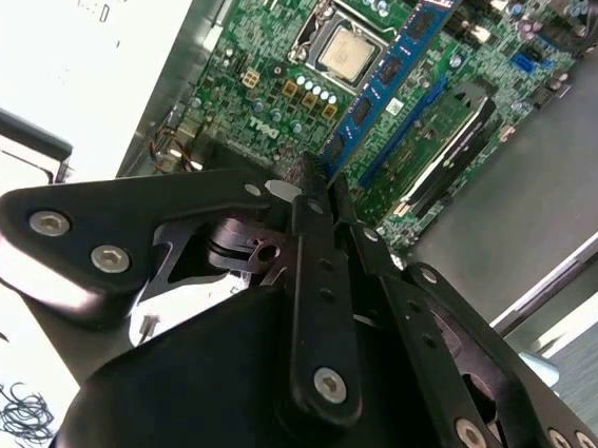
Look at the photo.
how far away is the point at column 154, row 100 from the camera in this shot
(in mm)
Depth: 207 mm.
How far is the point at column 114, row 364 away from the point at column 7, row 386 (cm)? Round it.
My estimate is 200 cm.
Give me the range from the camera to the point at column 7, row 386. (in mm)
Roughly 1606 mm.
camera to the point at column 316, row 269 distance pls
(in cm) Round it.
The depth is 9 cm.
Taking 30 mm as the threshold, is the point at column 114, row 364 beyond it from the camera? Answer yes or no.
yes
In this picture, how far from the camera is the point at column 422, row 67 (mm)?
Maybe 320 mm.
